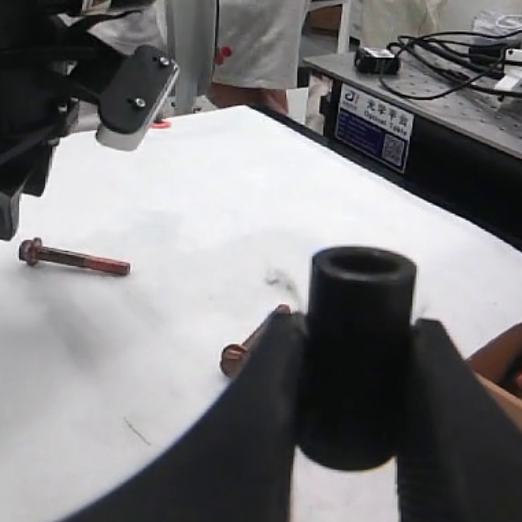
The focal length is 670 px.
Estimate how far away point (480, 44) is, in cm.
82.2
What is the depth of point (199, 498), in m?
0.07
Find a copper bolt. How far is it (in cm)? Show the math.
Pixel: (33, 251)
Endpoints: (19, 249), (125, 262)
Size in the image = √((125 - 19)² + (262 - 249)²) = 107 px
Physical size ≈ 6.9 cm
Distance from the camera = focal length × physical size / size in the image = 670 × 6.9 / 107 = 43.2 cm
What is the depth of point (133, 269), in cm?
47.5
